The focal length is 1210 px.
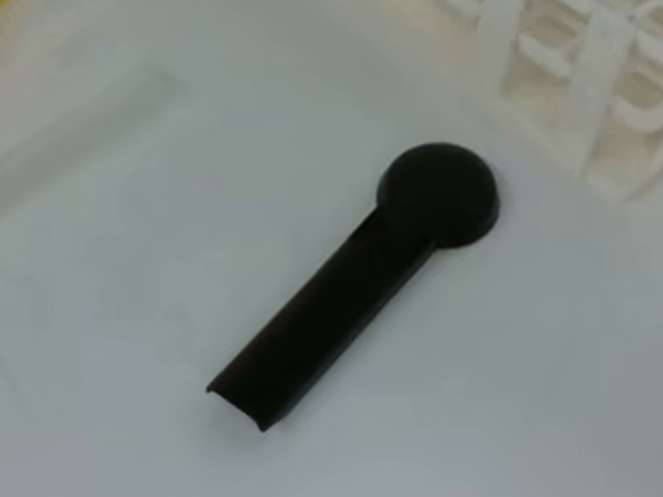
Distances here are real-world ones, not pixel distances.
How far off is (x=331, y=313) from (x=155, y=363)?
0.059 m

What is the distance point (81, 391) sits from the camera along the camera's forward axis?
381 millimetres

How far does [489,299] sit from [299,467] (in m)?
0.092

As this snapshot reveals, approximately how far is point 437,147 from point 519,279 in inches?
2.29

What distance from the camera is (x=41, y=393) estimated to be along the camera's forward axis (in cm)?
37.9

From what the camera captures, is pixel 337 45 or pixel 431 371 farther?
pixel 337 45

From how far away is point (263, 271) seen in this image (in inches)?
16.37

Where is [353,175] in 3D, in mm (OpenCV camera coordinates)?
(8, -26, 444)

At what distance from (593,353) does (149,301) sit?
0.147m

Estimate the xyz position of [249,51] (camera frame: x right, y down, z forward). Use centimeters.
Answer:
(-3.2, -7.6, 47.5)

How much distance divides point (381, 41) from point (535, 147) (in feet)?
0.243

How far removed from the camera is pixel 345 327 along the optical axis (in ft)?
1.291

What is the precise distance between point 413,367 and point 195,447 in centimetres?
7.7

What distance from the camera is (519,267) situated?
427 mm

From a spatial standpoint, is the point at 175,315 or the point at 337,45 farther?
the point at 337,45

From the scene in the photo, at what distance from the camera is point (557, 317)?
417 mm

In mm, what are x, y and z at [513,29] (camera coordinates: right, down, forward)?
(62, -75, 435)

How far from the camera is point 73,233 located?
0.417 meters

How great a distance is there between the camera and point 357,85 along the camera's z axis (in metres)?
0.469

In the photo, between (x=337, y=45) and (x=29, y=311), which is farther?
(x=337, y=45)

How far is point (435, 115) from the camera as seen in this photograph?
464 millimetres
